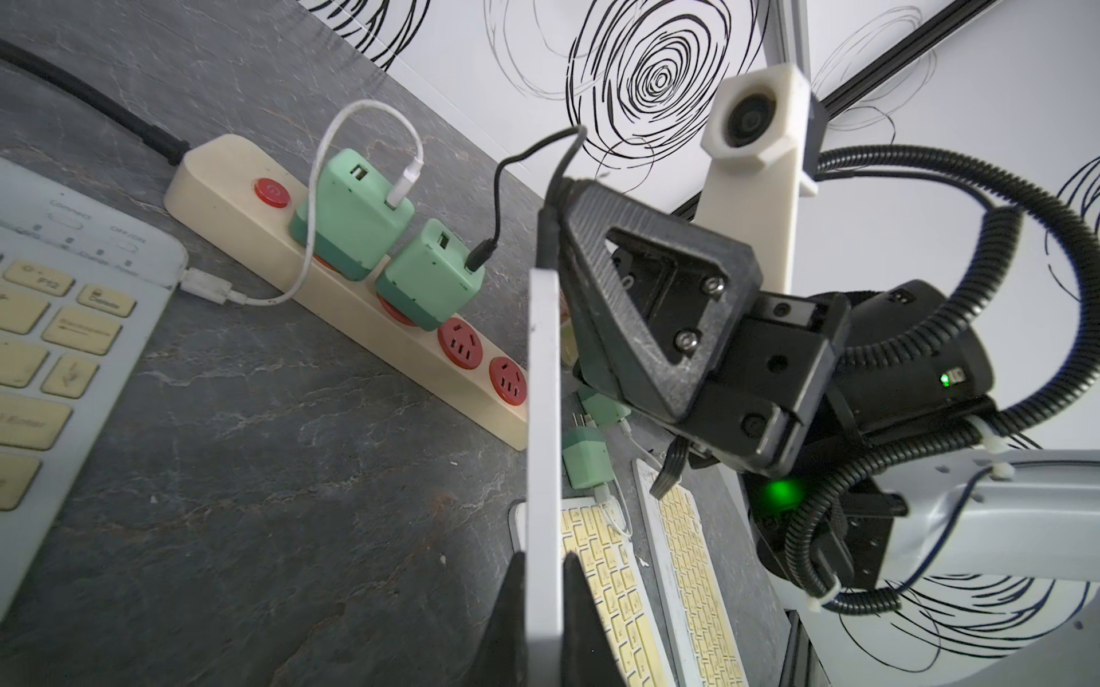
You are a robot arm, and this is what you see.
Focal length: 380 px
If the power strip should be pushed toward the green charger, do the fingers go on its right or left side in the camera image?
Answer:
left
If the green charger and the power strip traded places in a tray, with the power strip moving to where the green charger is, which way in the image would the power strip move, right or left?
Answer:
right
